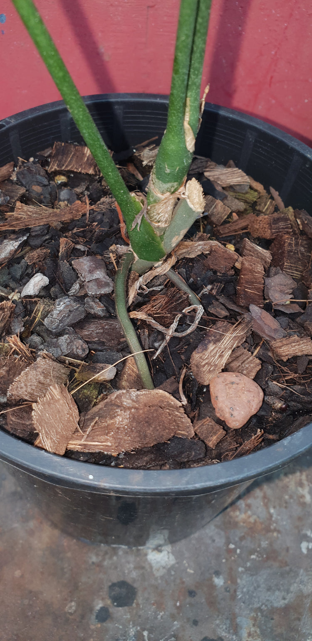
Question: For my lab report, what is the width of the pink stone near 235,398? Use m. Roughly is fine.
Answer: About 0.04 meters

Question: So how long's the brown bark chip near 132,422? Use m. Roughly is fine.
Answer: About 0.09 meters

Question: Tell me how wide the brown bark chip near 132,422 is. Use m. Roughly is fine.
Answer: About 0.04 meters

